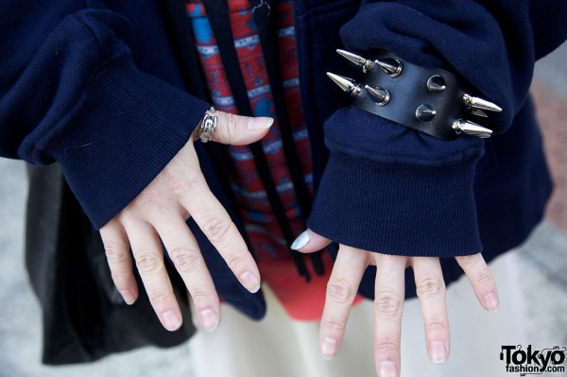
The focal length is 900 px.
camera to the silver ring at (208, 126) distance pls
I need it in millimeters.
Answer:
Approximately 537 mm.
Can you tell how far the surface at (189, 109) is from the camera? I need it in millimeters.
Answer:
Approximately 524 mm.
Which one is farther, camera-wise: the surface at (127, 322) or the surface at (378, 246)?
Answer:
The surface at (127, 322).
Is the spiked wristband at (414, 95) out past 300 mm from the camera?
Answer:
Yes.
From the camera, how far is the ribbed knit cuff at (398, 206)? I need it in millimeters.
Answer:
Approximately 515 mm.
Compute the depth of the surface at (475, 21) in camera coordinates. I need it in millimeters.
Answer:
Approximately 507 mm.
